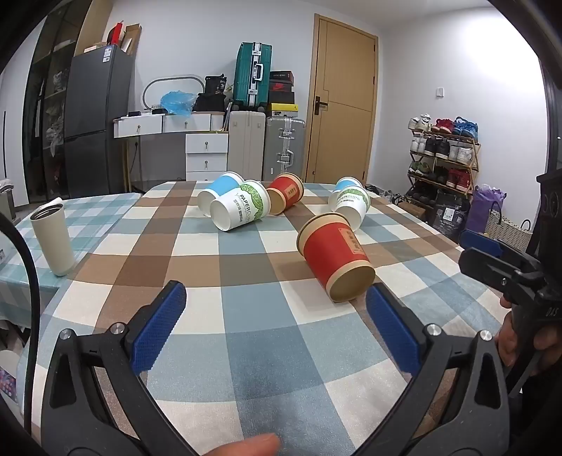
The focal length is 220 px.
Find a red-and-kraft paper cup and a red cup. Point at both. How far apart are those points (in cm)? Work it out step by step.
Red-and-kraft paper cup: at (326, 241), depth ~ 22.3 cm
Red cup: at (285, 190), depth ~ 41.4 cm
Difference in the image plane ~ 8.7 cm
Depth difference = 41.4 - 22.3 = 19.1 cm
Straight-line distance = sqrt(difference in the image plane**2 + depth difference**2) = sqrt(8.7**2 + 19.1**2) = 21.0 cm
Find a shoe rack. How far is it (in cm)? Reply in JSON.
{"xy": [432, 133], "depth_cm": 139.6}
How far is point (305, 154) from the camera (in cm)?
234.3
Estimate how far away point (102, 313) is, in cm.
14.9
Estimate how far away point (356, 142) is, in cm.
244.8
